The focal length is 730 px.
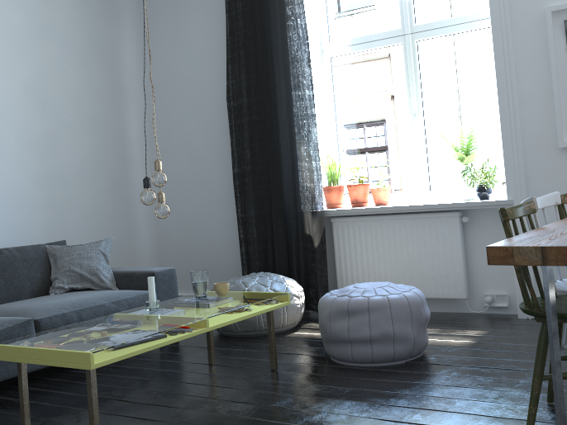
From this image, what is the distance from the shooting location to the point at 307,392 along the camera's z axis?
348 centimetres

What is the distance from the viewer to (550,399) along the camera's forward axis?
3.03 meters

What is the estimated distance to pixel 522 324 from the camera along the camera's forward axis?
181 inches

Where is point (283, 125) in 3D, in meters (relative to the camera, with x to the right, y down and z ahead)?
(0.00, -0.66, 5.50)

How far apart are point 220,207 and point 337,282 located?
1.22 metres

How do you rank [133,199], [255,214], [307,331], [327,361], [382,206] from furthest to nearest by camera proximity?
1. [133,199]
2. [255,214]
3. [382,206]
4. [307,331]
5. [327,361]

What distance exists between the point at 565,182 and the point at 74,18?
12.8ft

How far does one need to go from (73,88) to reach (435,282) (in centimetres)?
317

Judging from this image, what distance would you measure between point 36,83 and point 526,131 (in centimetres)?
355

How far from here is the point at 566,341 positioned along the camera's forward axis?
4.08 meters

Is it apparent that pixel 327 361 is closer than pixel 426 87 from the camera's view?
Yes

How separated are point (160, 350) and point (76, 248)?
0.94m

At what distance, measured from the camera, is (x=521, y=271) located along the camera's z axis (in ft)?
8.92

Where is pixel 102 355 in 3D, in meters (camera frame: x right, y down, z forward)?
(-0.72, 0.57, 2.93)

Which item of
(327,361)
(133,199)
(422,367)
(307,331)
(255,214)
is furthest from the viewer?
(133,199)

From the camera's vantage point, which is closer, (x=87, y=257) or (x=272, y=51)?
(x=87, y=257)

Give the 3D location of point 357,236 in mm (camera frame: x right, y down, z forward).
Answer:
(547, 174, 5423)

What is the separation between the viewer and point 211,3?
5982 mm

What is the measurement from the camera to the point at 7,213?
5203 mm

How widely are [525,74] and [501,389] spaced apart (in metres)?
2.23

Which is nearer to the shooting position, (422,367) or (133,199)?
(422,367)

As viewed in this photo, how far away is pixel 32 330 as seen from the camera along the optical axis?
3.95 meters

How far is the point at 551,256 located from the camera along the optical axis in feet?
7.58
